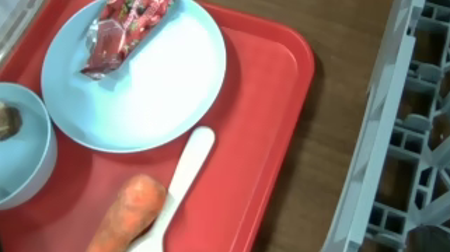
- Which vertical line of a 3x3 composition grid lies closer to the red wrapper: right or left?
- left
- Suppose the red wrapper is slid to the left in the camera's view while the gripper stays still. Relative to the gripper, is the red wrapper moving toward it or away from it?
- away from it
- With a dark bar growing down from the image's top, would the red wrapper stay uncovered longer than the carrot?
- no
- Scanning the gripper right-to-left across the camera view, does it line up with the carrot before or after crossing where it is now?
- after
